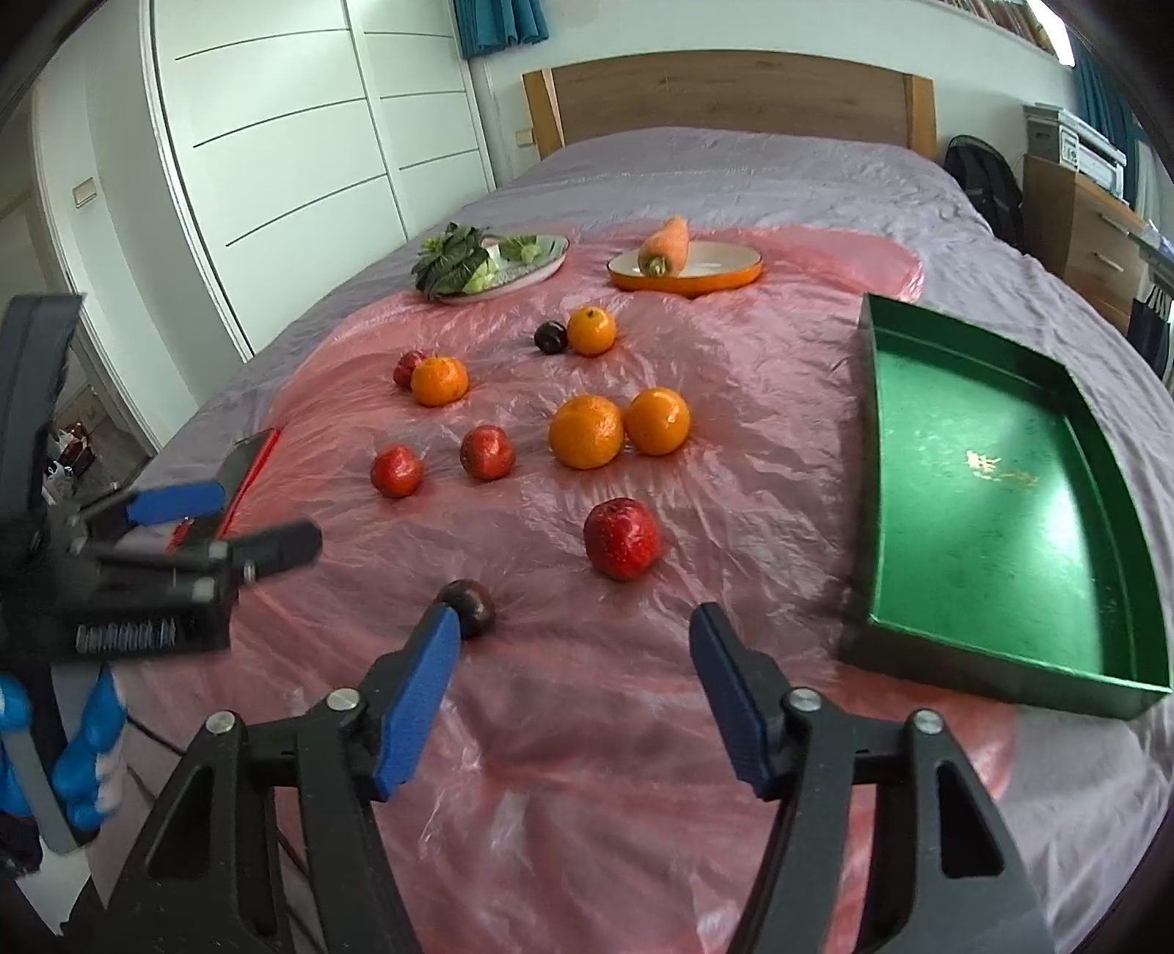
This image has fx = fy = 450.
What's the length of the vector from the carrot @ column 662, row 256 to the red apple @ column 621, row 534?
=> 33.3 centimetres
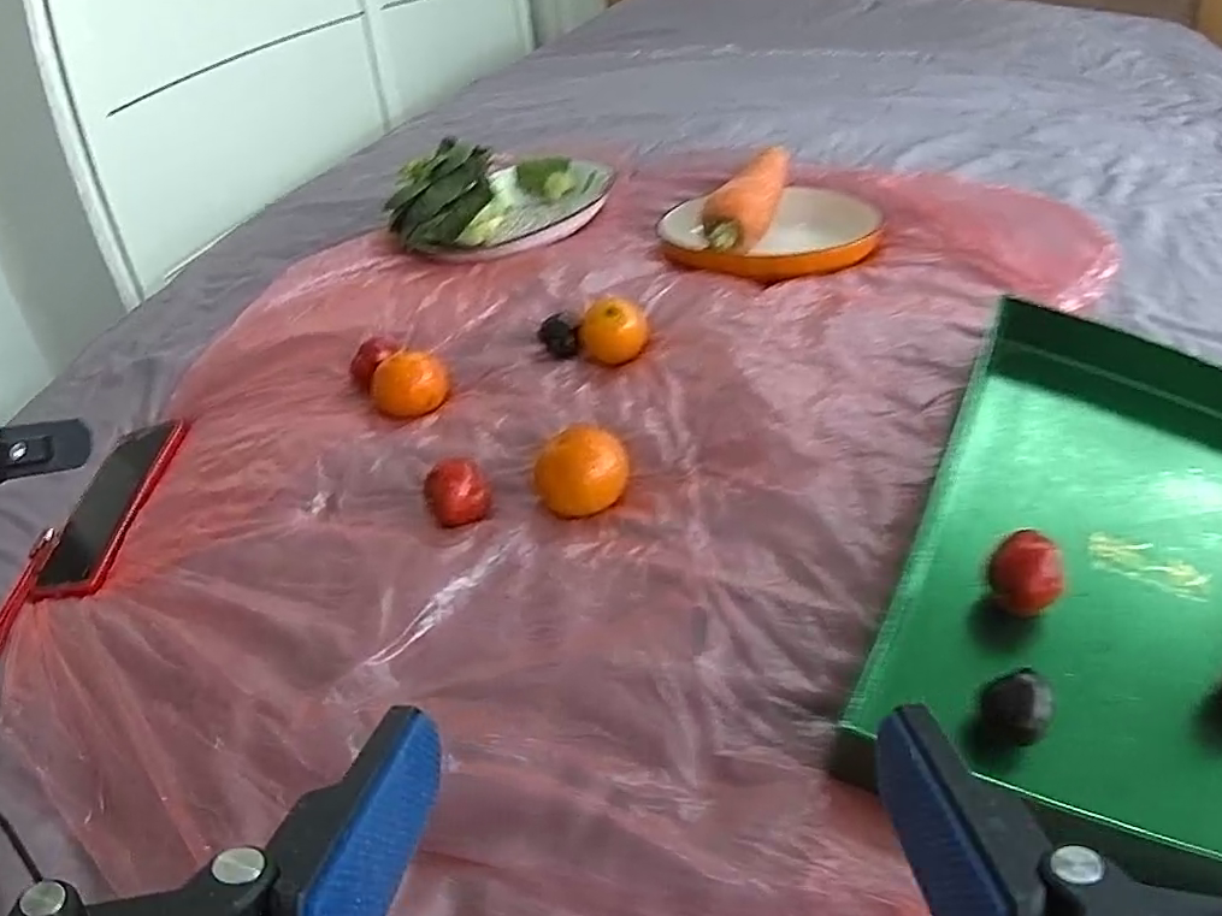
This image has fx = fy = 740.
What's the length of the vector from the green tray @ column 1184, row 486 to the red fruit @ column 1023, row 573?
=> 14.5 centimetres
